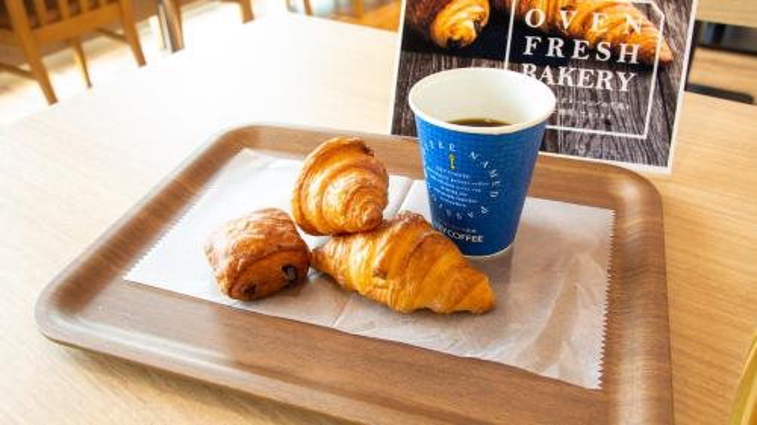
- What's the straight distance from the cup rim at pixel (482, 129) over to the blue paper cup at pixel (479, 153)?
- 1.5 cm
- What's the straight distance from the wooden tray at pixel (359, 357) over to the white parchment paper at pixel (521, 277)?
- 10.8 cm
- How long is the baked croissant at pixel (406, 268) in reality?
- 9.4 cm
